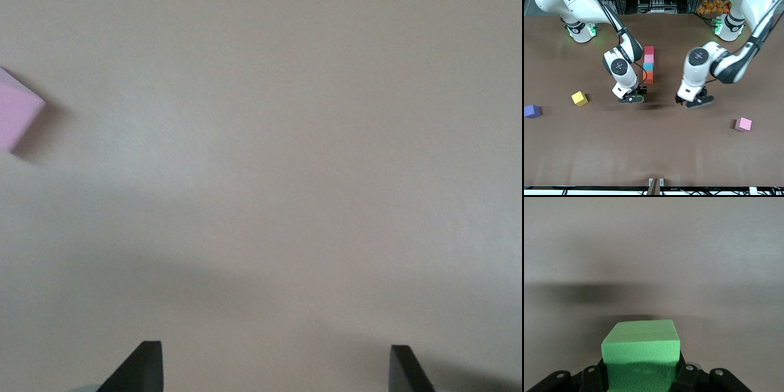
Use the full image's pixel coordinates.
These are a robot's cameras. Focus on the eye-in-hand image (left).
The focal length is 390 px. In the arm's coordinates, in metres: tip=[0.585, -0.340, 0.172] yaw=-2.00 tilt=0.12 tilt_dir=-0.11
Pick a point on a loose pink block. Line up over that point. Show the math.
Loose pink block: pixel (4, 115)
Where the gripper would land: (297, 293)
Error right in the image ≈ -0.250 m
Error up in the image ≈ 0.159 m
Image right, in the arm's axes = (cos(yaw), sin(yaw)) = (cos(-2.00), sin(-2.00)) = (-0.416, -0.909)
Image up, in the arm's axes = (-sin(yaw), cos(yaw)) = (0.909, -0.416)
Move = error right · image right + error up · image up = -0.250 · (-0.416, -0.909) + 0.159 · (0.909, -0.416) = (0.249, 0.161) m
Target = tip + move = (0.585, -0.340) + (0.249, 0.161) = (0.834, -0.179) m
Distance to move = √(0.249² + 0.161²) = 0.297 m
Lined up to begin with (within 0.02 m)? 0.297 ≥ 0.02, so no
